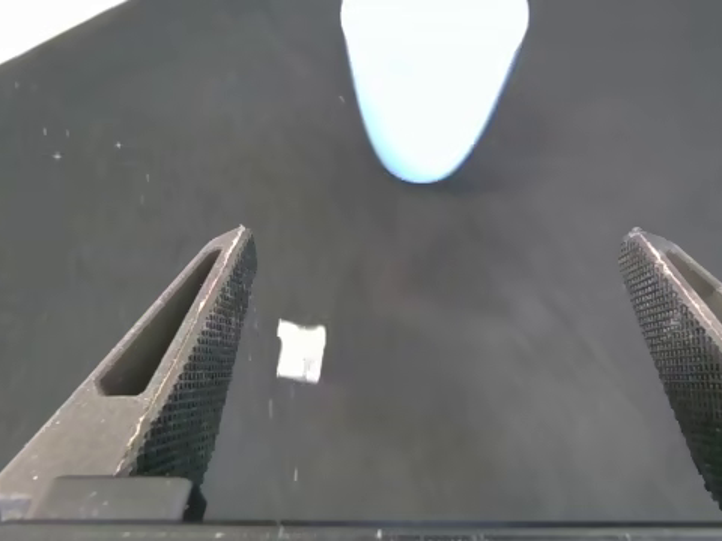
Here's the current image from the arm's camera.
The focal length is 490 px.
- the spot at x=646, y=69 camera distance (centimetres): 30.0
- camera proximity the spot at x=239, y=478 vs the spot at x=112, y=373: spot at x=112, y=373
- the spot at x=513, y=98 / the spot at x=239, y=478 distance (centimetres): 26.5
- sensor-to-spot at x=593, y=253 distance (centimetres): 25.7
